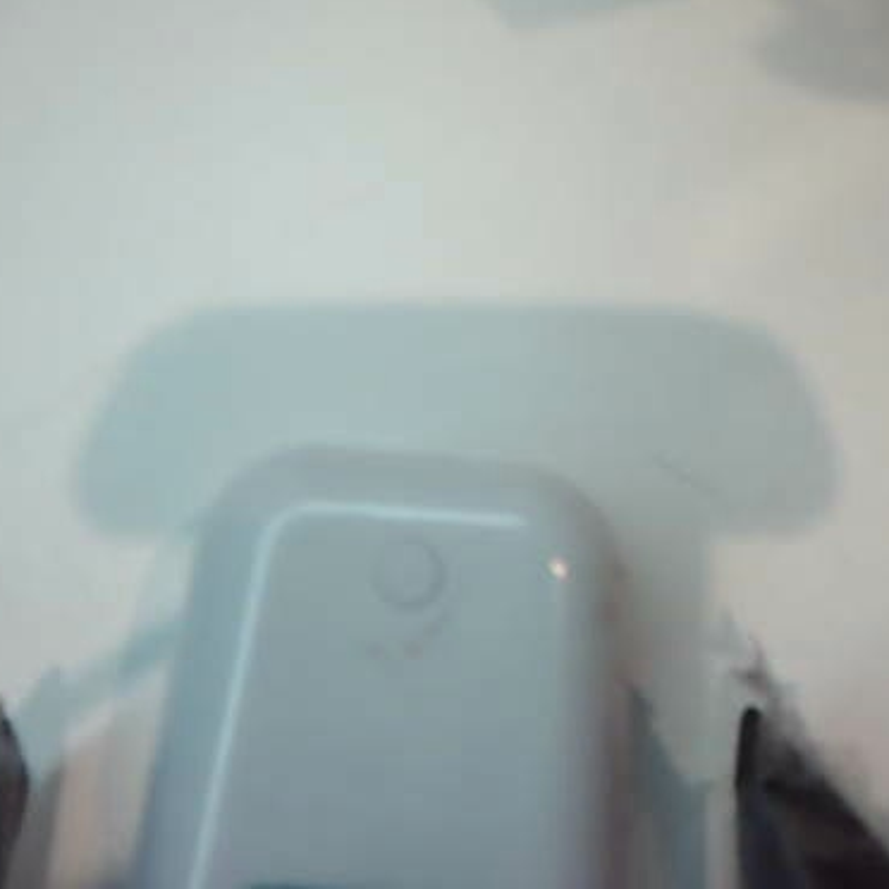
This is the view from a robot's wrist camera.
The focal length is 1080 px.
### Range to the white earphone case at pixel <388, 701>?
about 3.8 inches

